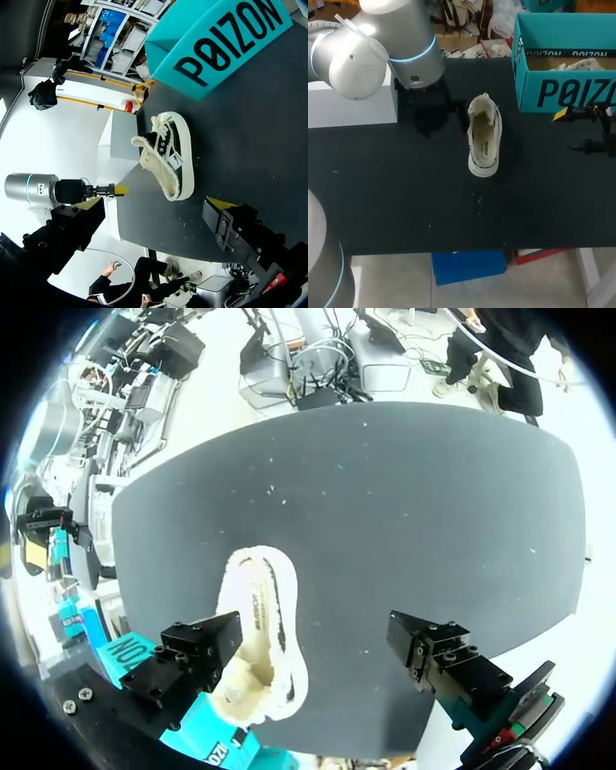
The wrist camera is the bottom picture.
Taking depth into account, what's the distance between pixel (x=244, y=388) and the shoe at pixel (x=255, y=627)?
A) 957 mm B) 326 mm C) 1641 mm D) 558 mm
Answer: A) 957 mm
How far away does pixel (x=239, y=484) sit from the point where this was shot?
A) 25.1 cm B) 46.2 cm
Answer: A) 25.1 cm
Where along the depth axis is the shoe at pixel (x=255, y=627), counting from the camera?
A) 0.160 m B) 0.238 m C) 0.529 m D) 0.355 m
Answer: B) 0.238 m
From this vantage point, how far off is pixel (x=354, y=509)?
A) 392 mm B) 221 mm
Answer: B) 221 mm
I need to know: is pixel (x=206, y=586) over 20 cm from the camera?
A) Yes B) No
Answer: A) Yes
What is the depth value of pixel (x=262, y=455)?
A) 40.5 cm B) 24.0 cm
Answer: B) 24.0 cm
